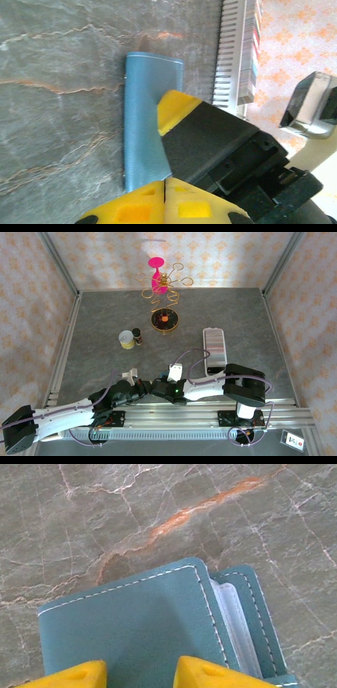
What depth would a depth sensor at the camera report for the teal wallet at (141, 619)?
96 mm
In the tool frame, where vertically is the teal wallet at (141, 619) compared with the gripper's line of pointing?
14 mm up
